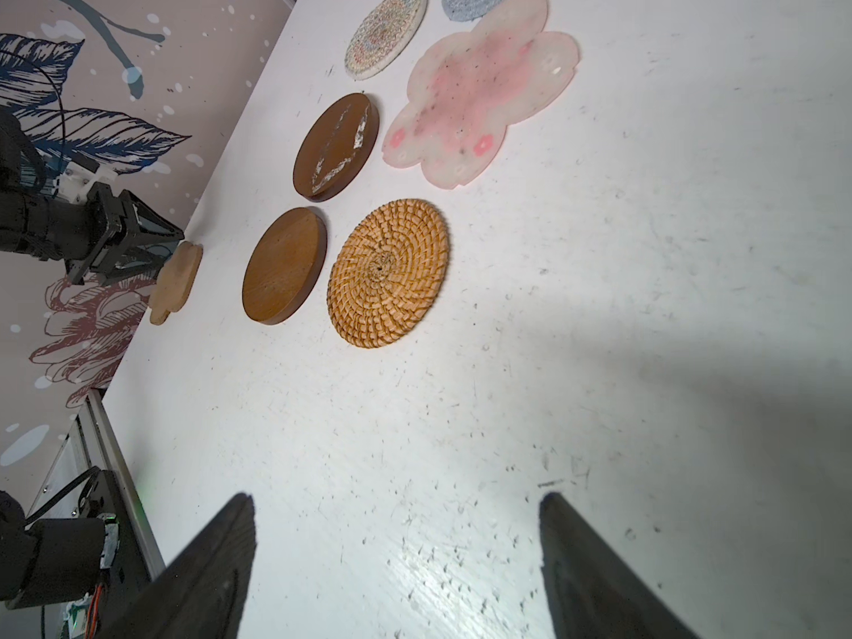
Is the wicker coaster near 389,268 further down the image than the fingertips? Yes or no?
No.

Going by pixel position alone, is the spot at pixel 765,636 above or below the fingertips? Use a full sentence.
The spot at pixel 765,636 appears below the fingertips in the 2D image.

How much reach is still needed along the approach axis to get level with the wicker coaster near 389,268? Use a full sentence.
Counting only the direction the gripper points, the wicker coaster near 389,268 is ahead of the jaw tips by 0.19 metres.

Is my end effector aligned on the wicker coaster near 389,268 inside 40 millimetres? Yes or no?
yes

